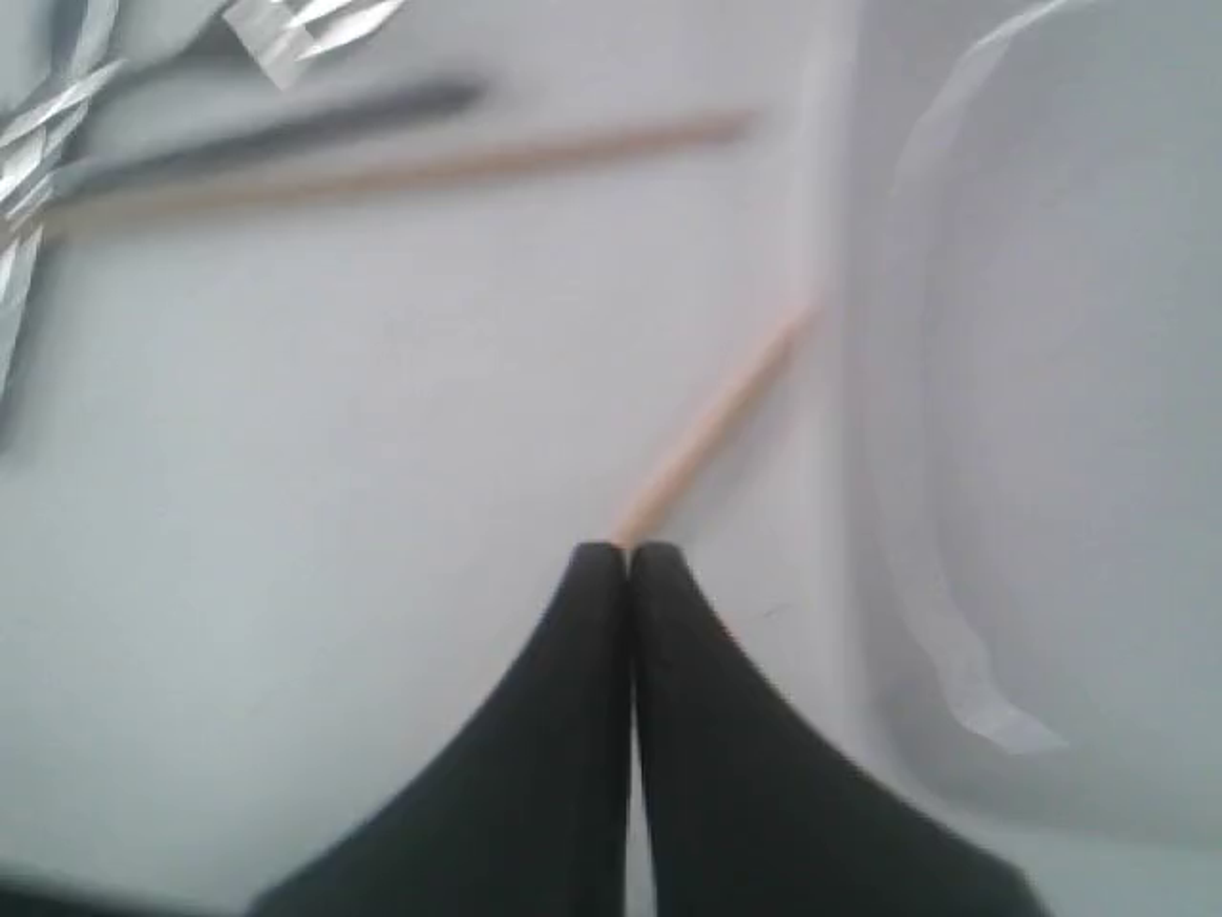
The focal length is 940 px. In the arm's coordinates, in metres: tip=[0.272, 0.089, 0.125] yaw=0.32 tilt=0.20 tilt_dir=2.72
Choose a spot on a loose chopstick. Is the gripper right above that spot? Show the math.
Loose chopstick: at (716, 426)
Going straight down, the gripper lands at: (673, 437)
Offset right in the image: about 0.012 m
Offset up in the image: about 0.003 m
Image right, in the arm's axes = (cos(yaw), sin(yaw)) = (cos(0.32), sin(0.32)) = (0.949, 0.315)
Image up, in the arm's axes = (-sin(yaw), cos(yaw)) = (-0.315, 0.949)
Move = offset right * image right + offset up * image up = 0.012 * (0.949, 0.315) + 0.003 * (-0.315, 0.949) = (0.010, 0.007) m
Goal = tip + move = (0.272, 0.089) + (0.010, 0.007) = (0.282, 0.096) m
Length of the move = sqrt(0.010^2 + 0.007^2) = 0.012 m
Lined up (within 0.02 m)? 0.012 < 0.02, so yes
